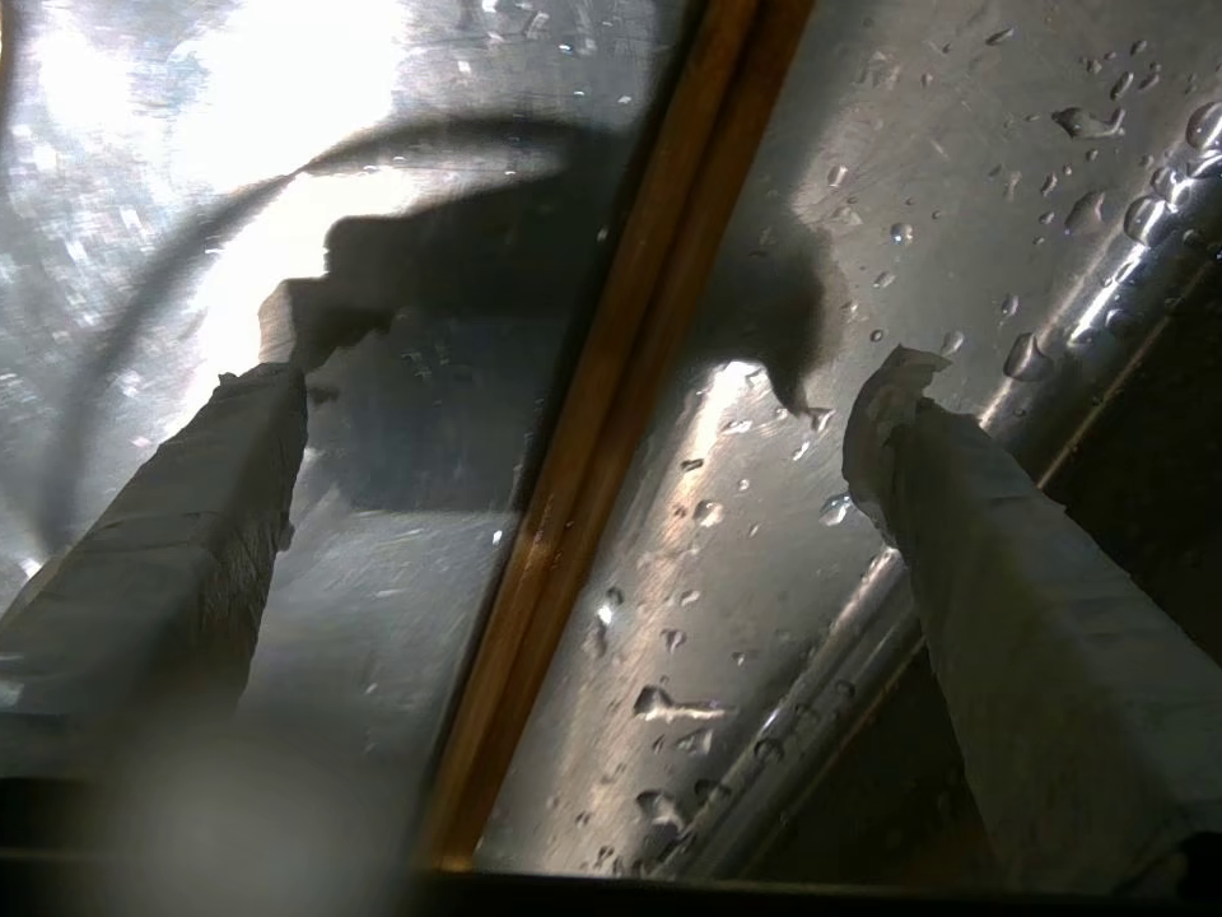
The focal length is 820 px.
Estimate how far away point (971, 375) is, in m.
0.17
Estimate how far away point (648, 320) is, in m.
0.15
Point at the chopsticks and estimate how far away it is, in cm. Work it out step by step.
Pixel: (615, 420)
Edge pixels: (562, 410), (641, 440)
Span in the image = sqrt((641 - 562)^2 + (440 - 410)^2) = 85 px
Physical span: about 1.6 cm
Distance = focal length * physical span / span in the image = 820 * 1.6 / 85 = 15.4 cm
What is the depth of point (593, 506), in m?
0.17
